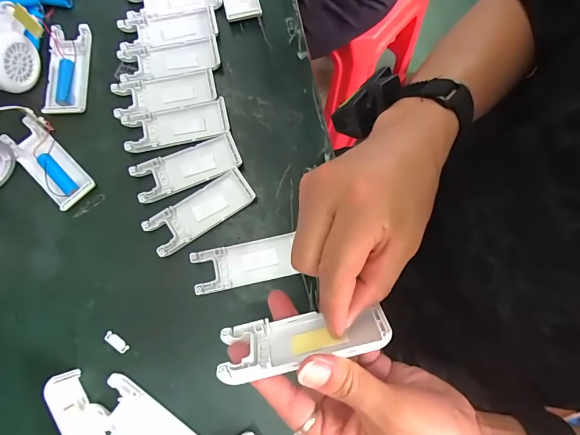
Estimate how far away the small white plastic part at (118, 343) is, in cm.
32.4
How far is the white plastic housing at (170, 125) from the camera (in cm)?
36.5
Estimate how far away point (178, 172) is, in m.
0.355
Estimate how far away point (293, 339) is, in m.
0.220
